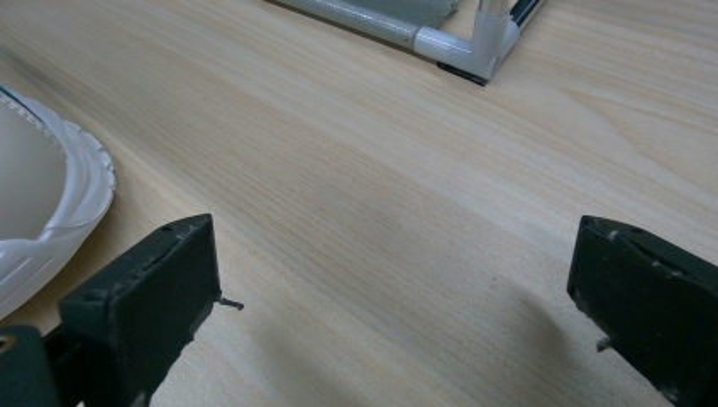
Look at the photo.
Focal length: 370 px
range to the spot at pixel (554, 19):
169 mm
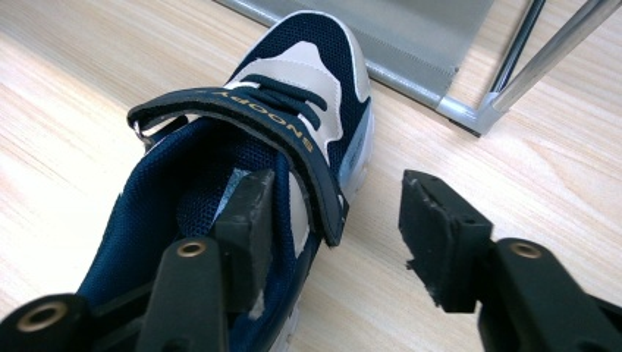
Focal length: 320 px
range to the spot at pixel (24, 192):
195 mm
